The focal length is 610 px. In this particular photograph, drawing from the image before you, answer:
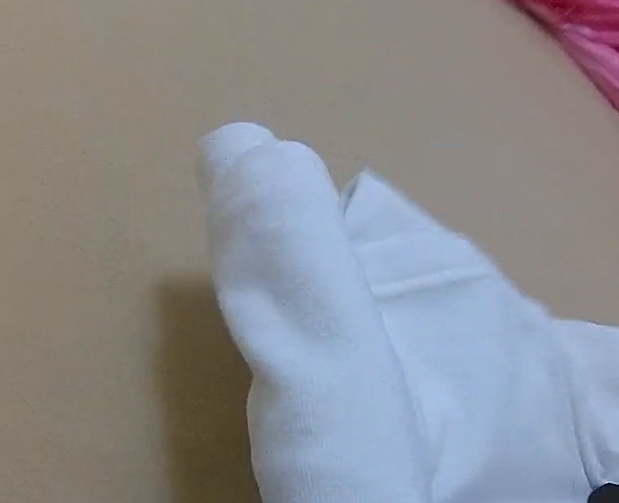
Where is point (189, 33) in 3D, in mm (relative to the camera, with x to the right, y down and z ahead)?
(-75, -138, 366)

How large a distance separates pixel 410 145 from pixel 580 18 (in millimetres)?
725

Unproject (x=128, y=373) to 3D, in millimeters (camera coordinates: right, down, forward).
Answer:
(-60, 38, 195)

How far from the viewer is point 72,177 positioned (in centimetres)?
24.2

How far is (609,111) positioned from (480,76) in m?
0.367

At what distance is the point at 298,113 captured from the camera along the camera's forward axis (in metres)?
0.358

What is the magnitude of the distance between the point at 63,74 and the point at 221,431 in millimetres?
198

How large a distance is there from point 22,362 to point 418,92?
373mm

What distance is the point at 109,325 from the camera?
0.204 metres

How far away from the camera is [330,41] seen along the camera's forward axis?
458mm

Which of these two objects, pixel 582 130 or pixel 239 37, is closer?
pixel 239 37

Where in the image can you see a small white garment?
(432, 378)

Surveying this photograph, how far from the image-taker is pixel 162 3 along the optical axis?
1.244 ft

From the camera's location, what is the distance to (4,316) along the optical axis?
186 millimetres

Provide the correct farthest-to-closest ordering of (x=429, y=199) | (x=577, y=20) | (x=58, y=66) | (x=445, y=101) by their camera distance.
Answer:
1. (x=577, y=20)
2. (x=445, y=101)
3. (x=429, y=199)
4. (x=58, y=66)

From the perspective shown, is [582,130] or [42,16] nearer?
[42,16]

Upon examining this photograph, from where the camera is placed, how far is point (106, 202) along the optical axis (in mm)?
241

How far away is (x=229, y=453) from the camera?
0.191m
